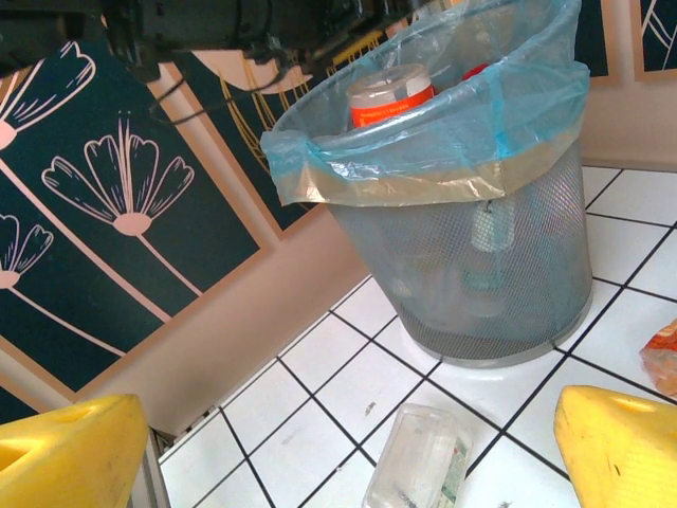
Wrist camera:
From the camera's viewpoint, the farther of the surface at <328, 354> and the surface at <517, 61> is the surface at <328, 354>.
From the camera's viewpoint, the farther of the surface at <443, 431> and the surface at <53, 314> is the surface at <53, 314>.
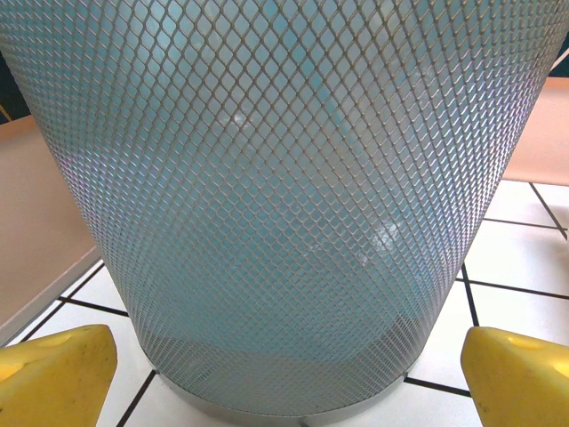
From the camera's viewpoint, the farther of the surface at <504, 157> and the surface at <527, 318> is the surface at <527, 318>.
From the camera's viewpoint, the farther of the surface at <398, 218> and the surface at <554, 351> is the surface at <398, 218>.
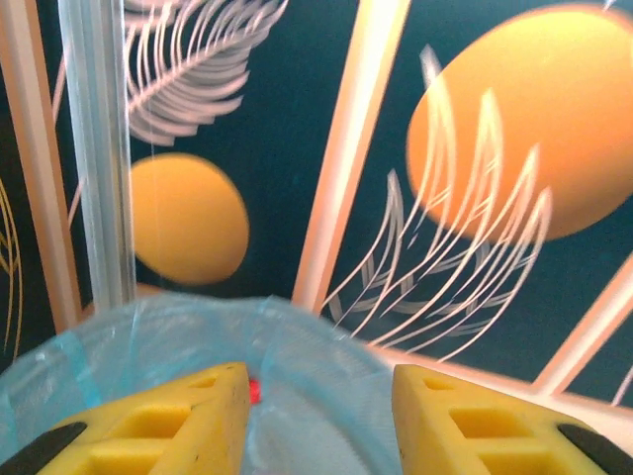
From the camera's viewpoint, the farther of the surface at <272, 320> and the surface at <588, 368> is the surface at <588, 368>.
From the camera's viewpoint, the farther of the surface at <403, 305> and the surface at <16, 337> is the surface at <403, 305>.
